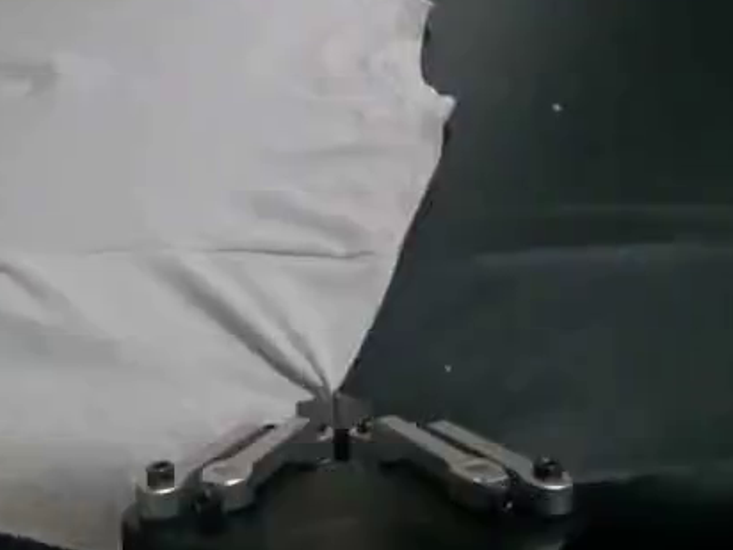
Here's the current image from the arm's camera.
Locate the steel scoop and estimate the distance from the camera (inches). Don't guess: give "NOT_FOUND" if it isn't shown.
NOT_FOUND

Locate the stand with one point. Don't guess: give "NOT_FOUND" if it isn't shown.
NOT_FOUND

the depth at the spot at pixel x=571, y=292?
Along the camera's viewing axis, the spot at pixel x=571, y=292 is 11.2 inches out.

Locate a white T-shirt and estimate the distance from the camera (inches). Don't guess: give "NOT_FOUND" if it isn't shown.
x=144, y=180, 13.0 inches

